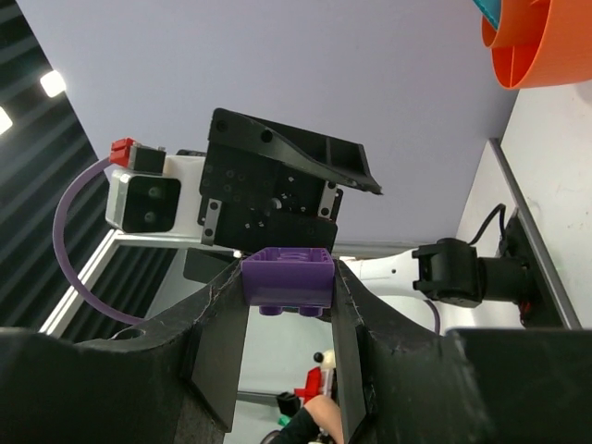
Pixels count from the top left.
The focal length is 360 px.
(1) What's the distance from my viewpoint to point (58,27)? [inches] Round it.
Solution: 26 in, roughly.
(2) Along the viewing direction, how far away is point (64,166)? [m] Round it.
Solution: Somewhere near 2.32 m.
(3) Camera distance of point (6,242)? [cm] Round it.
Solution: About 205 cm.
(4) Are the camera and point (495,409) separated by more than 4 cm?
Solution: No.
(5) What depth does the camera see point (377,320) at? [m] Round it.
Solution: Around 0.08 m.
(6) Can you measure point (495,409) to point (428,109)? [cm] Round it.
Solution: They're about 70 cm apart.
